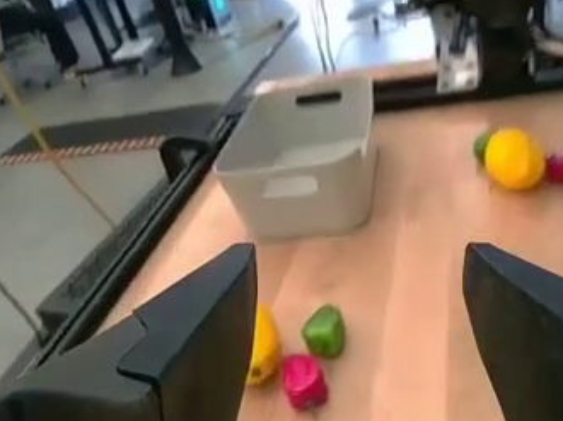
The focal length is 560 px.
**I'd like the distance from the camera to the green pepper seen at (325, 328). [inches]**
15.4

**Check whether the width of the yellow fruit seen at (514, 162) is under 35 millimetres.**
no

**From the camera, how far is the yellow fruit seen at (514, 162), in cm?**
49.6

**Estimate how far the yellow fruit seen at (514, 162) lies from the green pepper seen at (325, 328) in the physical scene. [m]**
0.234

